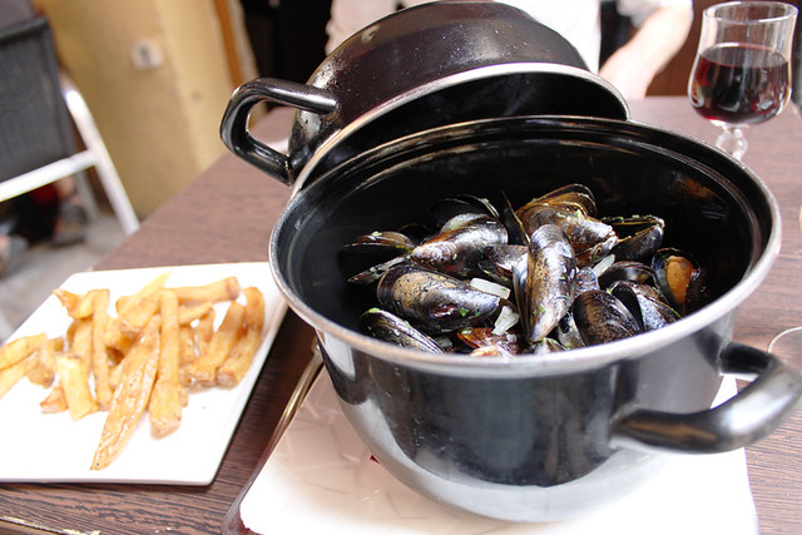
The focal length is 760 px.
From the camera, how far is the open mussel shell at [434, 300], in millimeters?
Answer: 298 millimeters
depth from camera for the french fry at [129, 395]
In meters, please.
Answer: 0.357 meters
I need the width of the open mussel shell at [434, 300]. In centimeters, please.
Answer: 2.3 centimeters
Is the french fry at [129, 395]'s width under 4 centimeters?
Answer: Yes
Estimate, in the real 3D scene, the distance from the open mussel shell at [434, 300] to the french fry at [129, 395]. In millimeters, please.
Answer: 159 millimeters
